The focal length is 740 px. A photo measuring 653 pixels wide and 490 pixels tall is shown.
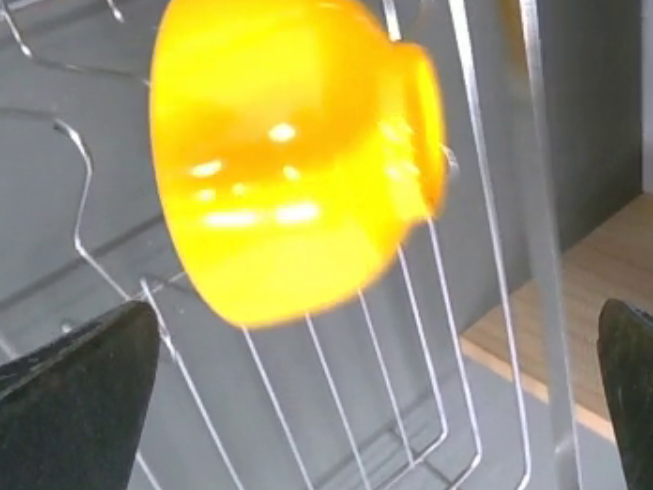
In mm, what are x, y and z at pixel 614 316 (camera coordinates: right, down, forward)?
(56, 14, 139)

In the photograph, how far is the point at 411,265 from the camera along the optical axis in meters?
0.404

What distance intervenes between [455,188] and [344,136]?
21.9cm

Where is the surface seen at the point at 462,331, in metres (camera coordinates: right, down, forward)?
(0.084, 0.053, 0.450)

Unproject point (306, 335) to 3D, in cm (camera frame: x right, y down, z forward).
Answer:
(-0.9, 4.5, 37.6)

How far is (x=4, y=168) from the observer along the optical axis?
26.5cm

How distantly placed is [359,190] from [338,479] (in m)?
0.271

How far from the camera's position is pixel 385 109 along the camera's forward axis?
19.9cm

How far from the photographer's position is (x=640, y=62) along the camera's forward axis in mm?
475

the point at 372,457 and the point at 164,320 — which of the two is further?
the point at 372,457

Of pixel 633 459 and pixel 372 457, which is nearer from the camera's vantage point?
pixel 633 459

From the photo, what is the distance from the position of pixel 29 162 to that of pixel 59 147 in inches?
0.45

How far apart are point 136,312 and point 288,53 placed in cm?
8.5

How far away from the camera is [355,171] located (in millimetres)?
198

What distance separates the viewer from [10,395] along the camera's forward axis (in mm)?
99

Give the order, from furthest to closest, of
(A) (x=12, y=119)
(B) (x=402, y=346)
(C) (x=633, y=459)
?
(B) (x=402, y=346) > (A) (x=12, y=119) > (C) (x=633, y=459)

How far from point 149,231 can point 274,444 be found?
144 mm

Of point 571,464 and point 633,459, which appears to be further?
point 571,464

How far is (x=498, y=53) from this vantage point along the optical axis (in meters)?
0.389

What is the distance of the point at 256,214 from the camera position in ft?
0.638

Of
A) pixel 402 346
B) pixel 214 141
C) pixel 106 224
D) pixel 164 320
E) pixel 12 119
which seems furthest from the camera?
pixel 402 346

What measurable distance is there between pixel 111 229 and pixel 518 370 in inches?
9.56

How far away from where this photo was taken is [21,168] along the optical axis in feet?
0.880
